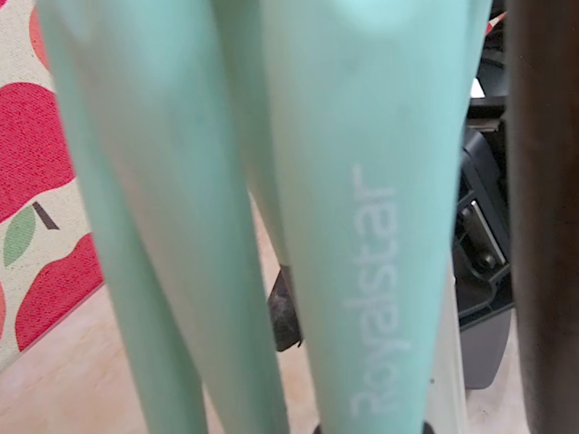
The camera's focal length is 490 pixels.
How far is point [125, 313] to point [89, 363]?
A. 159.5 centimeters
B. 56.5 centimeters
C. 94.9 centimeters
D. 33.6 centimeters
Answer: B
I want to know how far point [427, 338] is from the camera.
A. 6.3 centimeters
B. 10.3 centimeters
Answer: A
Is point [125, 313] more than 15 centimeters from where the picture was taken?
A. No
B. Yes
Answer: A
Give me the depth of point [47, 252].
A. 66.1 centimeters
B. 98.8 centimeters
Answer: A
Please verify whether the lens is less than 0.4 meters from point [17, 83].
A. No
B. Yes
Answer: A
